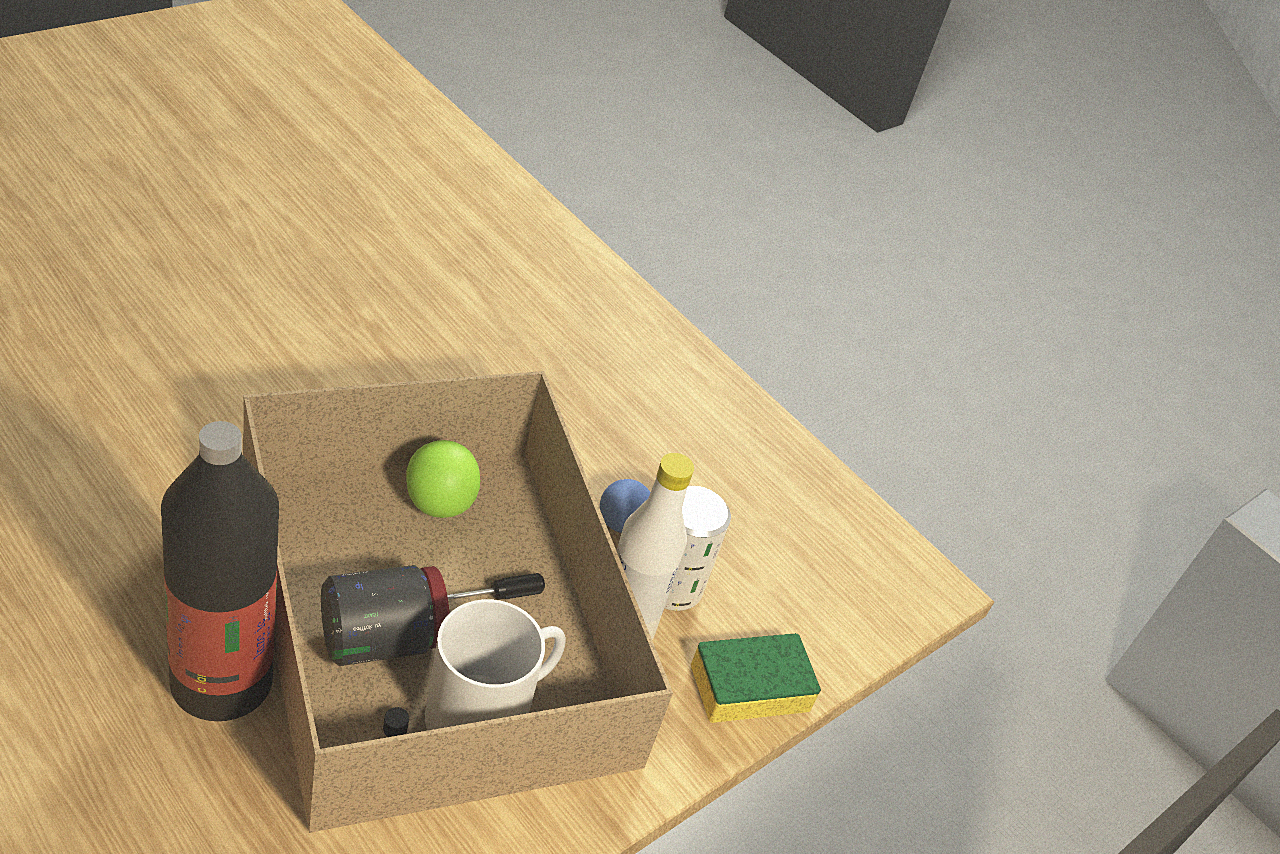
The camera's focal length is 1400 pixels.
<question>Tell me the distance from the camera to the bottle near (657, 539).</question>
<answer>~1.26 metres</answer>
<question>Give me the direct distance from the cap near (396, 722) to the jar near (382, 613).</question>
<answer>~0.10 metres</answer>
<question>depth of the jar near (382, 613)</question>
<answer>~1.24 metres</answer>
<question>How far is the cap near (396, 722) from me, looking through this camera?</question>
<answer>~1.23 metres</answer>
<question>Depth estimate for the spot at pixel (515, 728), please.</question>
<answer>~1.15 metres</answer>
